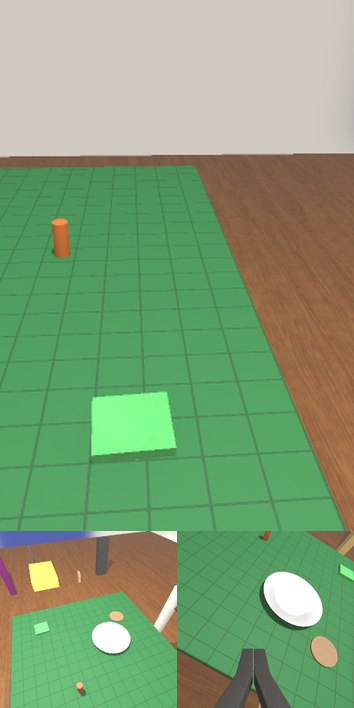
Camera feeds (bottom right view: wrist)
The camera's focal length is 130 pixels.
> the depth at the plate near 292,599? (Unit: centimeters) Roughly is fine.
44 cm
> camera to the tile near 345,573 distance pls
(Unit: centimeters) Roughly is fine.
64 cm
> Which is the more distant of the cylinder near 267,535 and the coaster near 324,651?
the cylinder
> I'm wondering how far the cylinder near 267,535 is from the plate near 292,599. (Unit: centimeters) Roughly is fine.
29 cm
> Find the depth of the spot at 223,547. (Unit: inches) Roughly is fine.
17 in
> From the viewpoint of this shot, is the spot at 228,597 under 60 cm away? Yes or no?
yes
